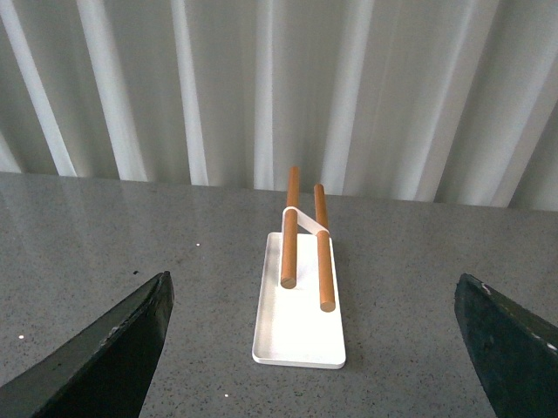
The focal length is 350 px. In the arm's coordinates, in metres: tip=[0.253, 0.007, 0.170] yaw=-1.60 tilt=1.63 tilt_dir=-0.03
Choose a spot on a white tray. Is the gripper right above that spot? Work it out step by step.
White tray: at (296, 334)
Spot straight below the gripper: below the picture
Error right in the picture ≈ 0.021 m
Error up in the picture ≈ 0.229 m
Picture right, in the arm's axes = (cos(yaw), sin(yaw)) = (cos(-1.60), sin(-1.60)) = (-0.029, -1.000)
Picture up, in the arm's axes = (-sin(yaw), cos(yaw)) = (1.000, -0.029)
Move = error right × picture right + error up × picture up = 0.021 × (-0.029, -1.000) + 0.229 × (1.000, -0.029) = (0.228, -0.028) m
New position = tip + move = (0.253, 0.007) + (0.228, -0.028) = (0.481, -0.021) m
Length of the move = √(0.228² + (-0.028)²) = 0.230 m
Lined up (within 0.02 m)? 0.230 ≥ 0.02, so no
